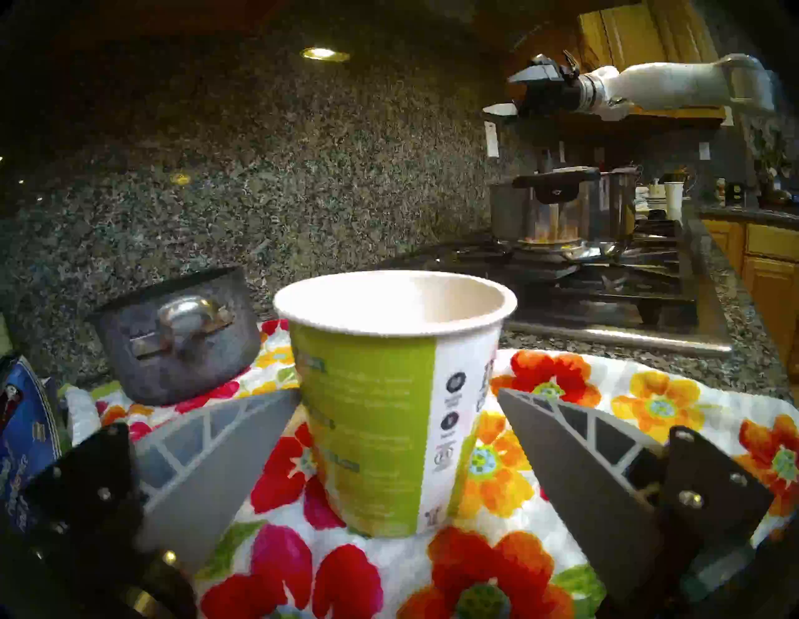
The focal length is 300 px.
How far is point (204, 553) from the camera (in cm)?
5.7
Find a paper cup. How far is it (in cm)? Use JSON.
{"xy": [395, 349], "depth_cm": 7.2}
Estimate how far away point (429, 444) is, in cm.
8.7
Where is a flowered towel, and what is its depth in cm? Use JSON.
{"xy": [287, 557], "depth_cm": 10.9}
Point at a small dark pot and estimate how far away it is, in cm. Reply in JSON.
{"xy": [176, 338], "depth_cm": 22.5}
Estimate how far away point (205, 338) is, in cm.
24.3
